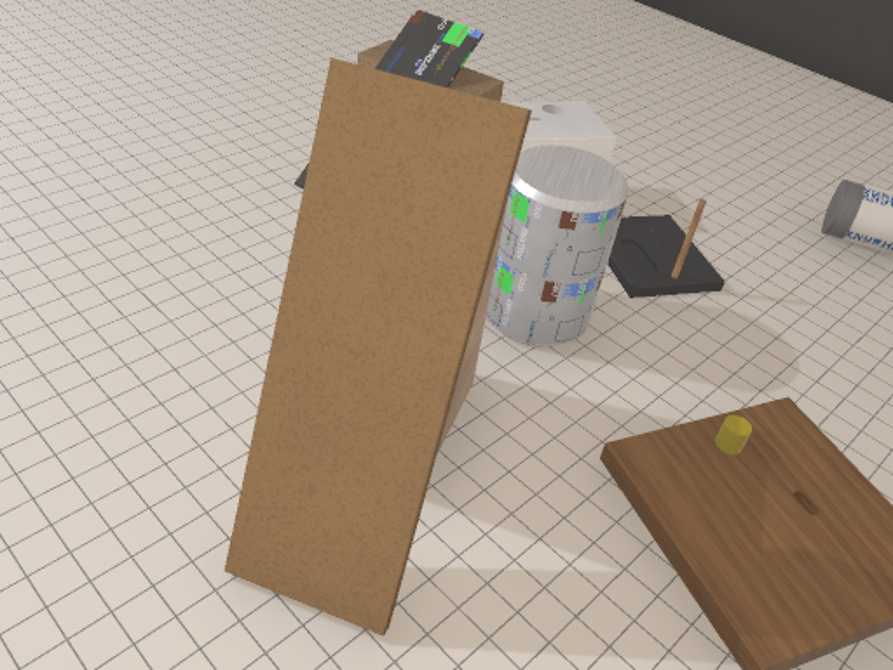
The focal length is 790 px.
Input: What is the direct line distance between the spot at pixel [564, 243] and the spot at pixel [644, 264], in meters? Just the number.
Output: 0.156
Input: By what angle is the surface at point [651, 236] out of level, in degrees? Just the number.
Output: 0
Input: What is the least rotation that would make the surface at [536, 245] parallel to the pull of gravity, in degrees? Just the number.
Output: 0
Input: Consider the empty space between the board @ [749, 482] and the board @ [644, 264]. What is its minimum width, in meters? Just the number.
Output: 0.120
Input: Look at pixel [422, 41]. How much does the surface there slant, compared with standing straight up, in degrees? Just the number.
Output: 57
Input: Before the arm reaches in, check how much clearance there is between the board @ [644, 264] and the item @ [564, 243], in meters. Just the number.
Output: 0.040
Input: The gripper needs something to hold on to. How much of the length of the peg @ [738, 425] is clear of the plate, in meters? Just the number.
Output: 0.016
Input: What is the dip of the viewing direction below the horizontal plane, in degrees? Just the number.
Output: 41
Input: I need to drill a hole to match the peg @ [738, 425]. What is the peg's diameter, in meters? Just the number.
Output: 0.015
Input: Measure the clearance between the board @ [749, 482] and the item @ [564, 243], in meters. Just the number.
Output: 0.089
